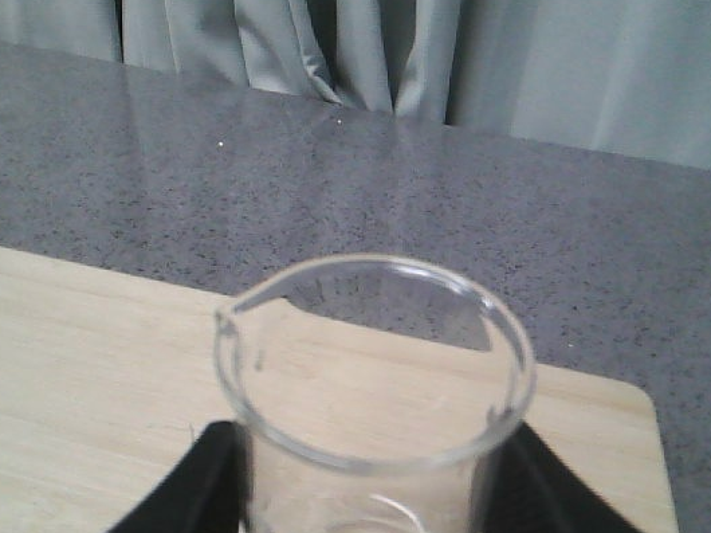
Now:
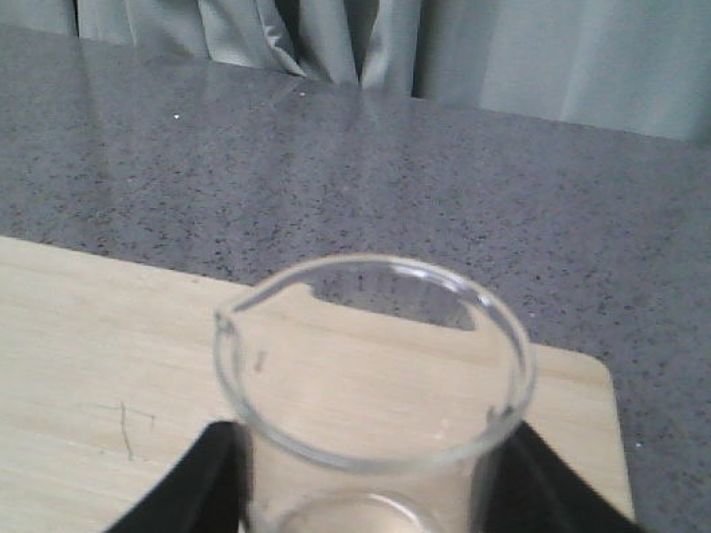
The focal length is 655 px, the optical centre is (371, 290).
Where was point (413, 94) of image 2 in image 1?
[447, 122]
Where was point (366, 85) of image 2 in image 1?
[401, 113]
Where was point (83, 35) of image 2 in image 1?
[128, 62]
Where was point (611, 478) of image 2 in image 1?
[654, 506]
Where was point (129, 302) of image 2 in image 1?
[191, 328]
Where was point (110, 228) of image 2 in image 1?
[164, 254]
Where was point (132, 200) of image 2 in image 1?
[183, 226]
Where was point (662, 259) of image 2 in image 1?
[696, 291]
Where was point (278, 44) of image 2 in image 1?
[316, 73]
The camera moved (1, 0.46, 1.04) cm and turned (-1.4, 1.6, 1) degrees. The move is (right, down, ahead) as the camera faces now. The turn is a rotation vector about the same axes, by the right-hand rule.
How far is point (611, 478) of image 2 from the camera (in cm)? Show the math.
In image 1: (654, 506)
Lens distortion: small
Without the rotation = (654, 506) rotated by (1.4, -1.6, -1) degrees = (634, 481)
Shift in x = 634 - 611 = 23 px
Pixels from centre = 634 - 371 = 263 px
Depth = (focal length * move right - pixels from centre * move ahead) / shift = (655 * 1 - 263 * 1.04) / 23 = (655 - 273.52) / 23 = 381.48 / 23 = 16.6 cm
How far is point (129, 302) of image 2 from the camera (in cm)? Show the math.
In image 1: (191, 328)
Lens distortion: small
Without the rotation = (191, 328) rotated by (1.4, -1.6, -1) degrees = (172, 316)
Shift in x = 172 - 129 = 43 px
Pixels from centre = 172 - 371 = -199 px
Depth = (focal length * move right - pixels from centre * move ahead) / shift = (655 * 1 - (-199) * 1.04) / 43 = (655 - (-206.96)) / 43 = 861.96 / 43 = 20.0 cm
